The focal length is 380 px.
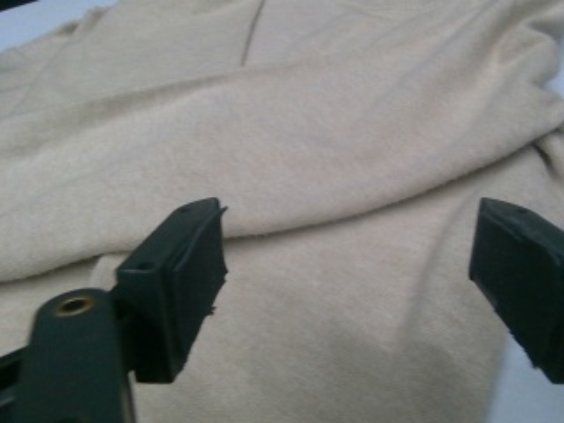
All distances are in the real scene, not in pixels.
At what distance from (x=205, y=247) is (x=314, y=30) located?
0.302 m

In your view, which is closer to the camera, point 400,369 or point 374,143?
point 400,369

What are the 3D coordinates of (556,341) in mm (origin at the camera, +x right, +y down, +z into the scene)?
(50, 23, 65)

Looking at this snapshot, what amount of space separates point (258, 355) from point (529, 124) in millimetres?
179

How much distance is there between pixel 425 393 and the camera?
0.108 meters

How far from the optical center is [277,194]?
0.185m

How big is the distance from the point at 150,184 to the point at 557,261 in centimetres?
18.2

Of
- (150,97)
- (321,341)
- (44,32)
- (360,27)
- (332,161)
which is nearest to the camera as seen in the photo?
(321,341)

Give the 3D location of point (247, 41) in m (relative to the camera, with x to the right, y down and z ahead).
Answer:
(-0.029, -0.148, 0.335)

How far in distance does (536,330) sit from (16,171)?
252mm

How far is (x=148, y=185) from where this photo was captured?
20.1 centimetres

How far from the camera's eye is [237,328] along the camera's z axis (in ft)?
0.448

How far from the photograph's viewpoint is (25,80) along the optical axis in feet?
1.056

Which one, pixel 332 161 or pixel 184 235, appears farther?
pixel 332 161

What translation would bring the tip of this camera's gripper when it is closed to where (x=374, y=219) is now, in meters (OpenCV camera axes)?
(0.021, -0.003, 0.053)

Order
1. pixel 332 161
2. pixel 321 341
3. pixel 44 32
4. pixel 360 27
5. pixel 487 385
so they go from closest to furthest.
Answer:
pixel 487 385, pixel 321 341, pixel 332 161, pixel 360 27, pixel 44 32

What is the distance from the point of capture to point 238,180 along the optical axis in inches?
7.72

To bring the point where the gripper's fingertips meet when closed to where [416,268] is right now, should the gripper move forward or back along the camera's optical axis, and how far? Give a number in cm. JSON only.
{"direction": "forward", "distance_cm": 2.9}

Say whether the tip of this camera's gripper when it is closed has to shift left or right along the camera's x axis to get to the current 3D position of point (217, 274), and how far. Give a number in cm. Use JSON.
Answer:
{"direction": "left", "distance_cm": 3.4}

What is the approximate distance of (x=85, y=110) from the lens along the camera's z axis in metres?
0.261

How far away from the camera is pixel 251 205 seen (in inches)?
7.15

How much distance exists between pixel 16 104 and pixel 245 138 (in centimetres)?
18.2

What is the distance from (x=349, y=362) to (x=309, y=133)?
137mm

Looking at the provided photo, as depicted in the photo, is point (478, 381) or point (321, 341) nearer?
point (478, 381)

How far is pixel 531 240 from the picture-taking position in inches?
2.81

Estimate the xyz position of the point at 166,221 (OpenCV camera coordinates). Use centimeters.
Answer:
(-2.6, 0.2, 9.0)

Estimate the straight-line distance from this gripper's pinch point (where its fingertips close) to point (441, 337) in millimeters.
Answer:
46
